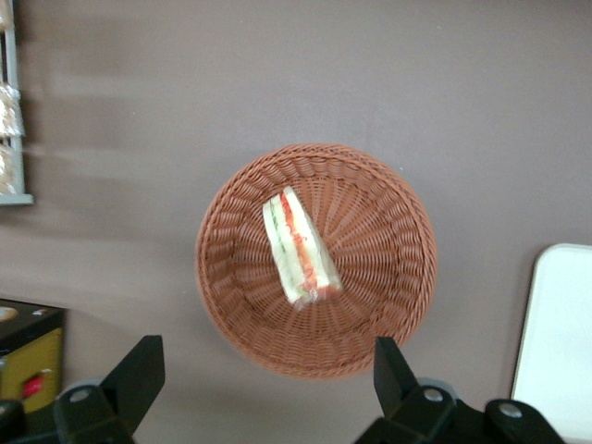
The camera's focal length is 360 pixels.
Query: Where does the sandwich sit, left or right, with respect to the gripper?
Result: Right
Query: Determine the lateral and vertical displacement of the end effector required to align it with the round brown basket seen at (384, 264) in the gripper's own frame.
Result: Right 12.7 cm, then down 4.9 cm
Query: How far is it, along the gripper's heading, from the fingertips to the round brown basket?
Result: Approx. 30.7 cm
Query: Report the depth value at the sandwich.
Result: Approx. 38.9 cm
